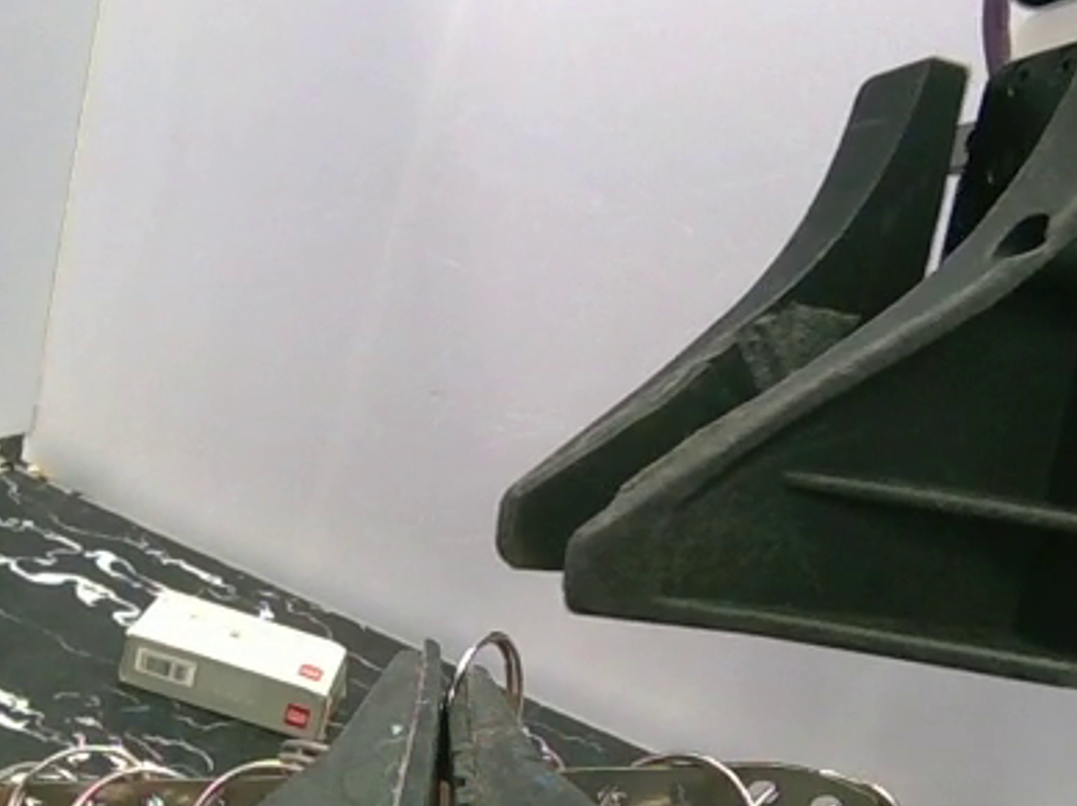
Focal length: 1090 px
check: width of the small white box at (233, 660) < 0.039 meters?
nope

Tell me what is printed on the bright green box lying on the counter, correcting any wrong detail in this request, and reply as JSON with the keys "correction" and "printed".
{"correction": "The box is white, not bright green.", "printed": "small red marks and a barcode-like label"}

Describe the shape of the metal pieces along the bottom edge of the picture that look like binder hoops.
They are curved into rounded rings.

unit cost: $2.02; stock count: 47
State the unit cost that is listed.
The unit cost is $2.02.

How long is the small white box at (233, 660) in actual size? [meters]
0.117

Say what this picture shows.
Dark gripper fingers are seen in front of a pale wall, with metal rings and a small white box on a black marbled surface below.

